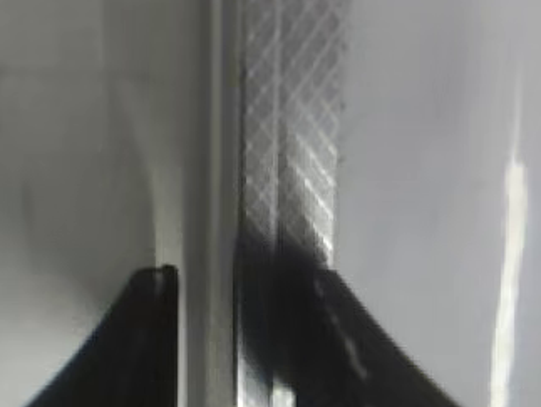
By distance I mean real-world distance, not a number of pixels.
distance between point [79, 158] and point [489, 44]:
6.8 centimetres.
point [101, 312] distance from viewpoint:
12.8 centimetres.
line length point [267, 141] to point [46, 310]:
4.2 centimetres.
point [372, 101] / point [101, 312] distance:
5.4 centimetres.
point [46, 310] range from camera:
12.5 centimetres.
distance camera to point [494, 86]:
13.8 centimetres.
